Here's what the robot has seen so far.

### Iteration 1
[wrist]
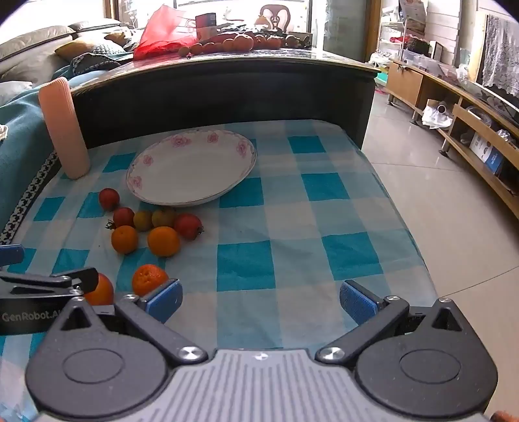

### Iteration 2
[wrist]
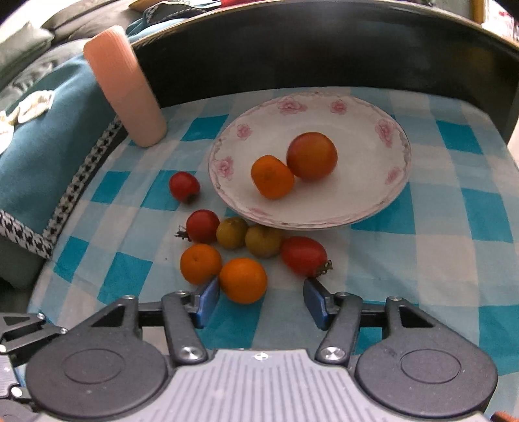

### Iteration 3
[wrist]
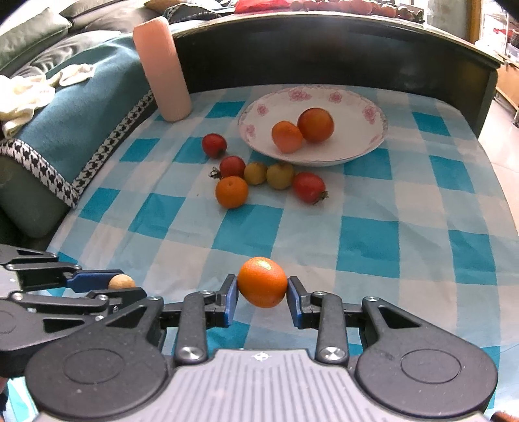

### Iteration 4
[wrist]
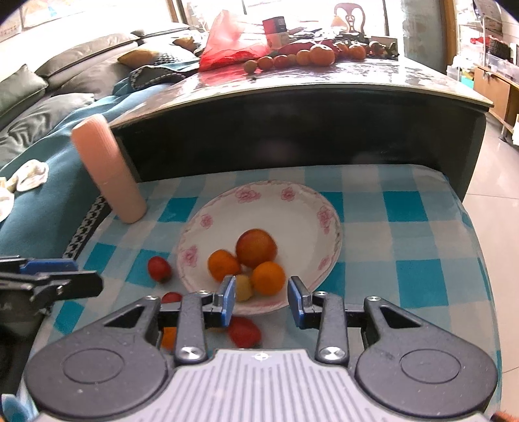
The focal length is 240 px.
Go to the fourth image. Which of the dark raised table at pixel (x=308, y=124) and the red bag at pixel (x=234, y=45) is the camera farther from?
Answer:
The red bag
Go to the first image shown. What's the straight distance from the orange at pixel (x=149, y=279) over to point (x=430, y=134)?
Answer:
173.6cm
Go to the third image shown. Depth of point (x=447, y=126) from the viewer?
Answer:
27.0cm
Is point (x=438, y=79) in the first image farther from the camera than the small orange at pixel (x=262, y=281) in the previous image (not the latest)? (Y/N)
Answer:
Y
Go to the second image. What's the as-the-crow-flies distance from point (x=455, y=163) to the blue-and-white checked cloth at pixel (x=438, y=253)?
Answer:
11.6cm
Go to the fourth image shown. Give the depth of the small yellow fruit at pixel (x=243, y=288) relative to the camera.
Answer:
22.2cm
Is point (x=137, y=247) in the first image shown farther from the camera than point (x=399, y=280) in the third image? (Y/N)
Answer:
Y
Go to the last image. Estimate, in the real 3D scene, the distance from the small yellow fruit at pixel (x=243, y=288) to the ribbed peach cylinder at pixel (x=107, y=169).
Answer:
26.6cm
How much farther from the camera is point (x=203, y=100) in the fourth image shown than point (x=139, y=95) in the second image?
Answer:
4.2cm
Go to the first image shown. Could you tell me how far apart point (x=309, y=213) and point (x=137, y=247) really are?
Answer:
20.5cm
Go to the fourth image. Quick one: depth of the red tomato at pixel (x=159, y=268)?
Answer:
26.8cm
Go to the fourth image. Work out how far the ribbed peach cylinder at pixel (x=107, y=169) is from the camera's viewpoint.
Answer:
29.9cm
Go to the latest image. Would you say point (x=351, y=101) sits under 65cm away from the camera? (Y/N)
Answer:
Y
